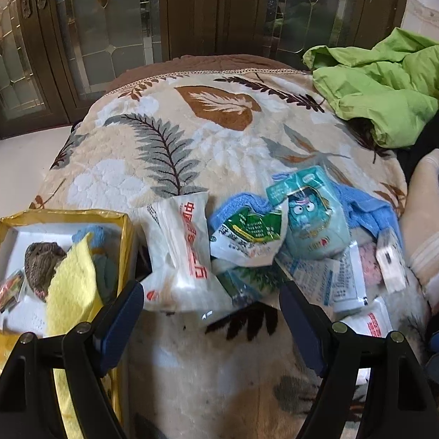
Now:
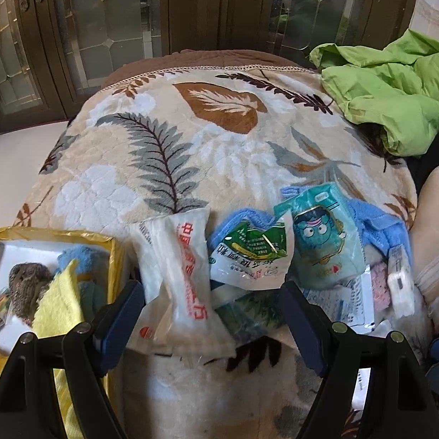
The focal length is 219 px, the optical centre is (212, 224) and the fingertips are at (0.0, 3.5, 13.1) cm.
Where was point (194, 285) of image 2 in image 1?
[195, 251]
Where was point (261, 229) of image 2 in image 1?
[259, 214]
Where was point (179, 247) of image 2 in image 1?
[182, 221]
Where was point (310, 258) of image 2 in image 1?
[300, 233]
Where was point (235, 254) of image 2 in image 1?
[234, 235]
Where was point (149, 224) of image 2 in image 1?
[155, 205]
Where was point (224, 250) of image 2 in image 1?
[225, 231]
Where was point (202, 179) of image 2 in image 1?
[202, 170]
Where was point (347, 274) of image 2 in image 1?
[335, 247]
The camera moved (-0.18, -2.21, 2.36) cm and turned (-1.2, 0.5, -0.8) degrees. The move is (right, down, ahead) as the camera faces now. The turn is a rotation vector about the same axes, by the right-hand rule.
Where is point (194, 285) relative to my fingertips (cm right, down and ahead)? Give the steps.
Same point in image 1: (195, 251)
Lens distortion: small
Corrected for the turn = (195, 251) rotated by (1.2, -0.5, 0.8) degrees = (193, 246)
Parallax in y = 246 - 285 = -39 px
Pixels from centre = 246 - 224 = 22 px
Depth = (focal length × move down - pixels from centre × move ahead) / parallax = (219 × (-2.21) - 22 × 2.36) / (-39) = (-483.99 - 51.92) / (-39) = -535.91 / (-39) = 13.7 cm
Right of the camera = (x - centre x) × depth / focal length = (194 - 212) × 13.7 / 219 = -1.1 cm
Down from the camera = (y - centre y) × depth / focal length = (285 - 224) × 13.7 / 219 = 3.8 cm
From the fingertips = (right, down, depth) - fingertips = (-1.1, 3.8, 13.7) - (0.0, 3.5, 13.1) = (-1.1, 0.3, 0.6) cm
Would closing now pinch that exact spot? maybe
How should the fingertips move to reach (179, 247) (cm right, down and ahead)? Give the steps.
Same point in image 1: (182, 221)
Lens distortion: small
Corrected for the turn = (182, 221) rotated by (1.2, -0.5, 0.8) degrees = (180, 216)
Parallax in y = 216 - 247 = -31 px
Pixels from centre = 216 - 224 = -8 px
Depth = (focal length × move down - pixels from centre × move ahead) / parallax = (219 × (-2.21) - (-8) × 2.36) / (-31) = (-483.99 - (-18.88)) / (-31) = -465.11 / (-31) = 15.0 cm
Right of the camera = (x - centre x) × depth / focal length = (179 - 212) × 15.0 / 219 = -2.3 cm
Down from the camera = (y - centre y) × depth / focal length = (247 - 224) × 15.0 / 219 = 1.6 cm
From the fingertips = (right, down, depth) - fingertips = (-2.3, 1.6, 15.0) - (0.0, 3.5, 13.1) = (-2.3, -1.9, 1.9) cm
Would closing now pinch that exact spot? no
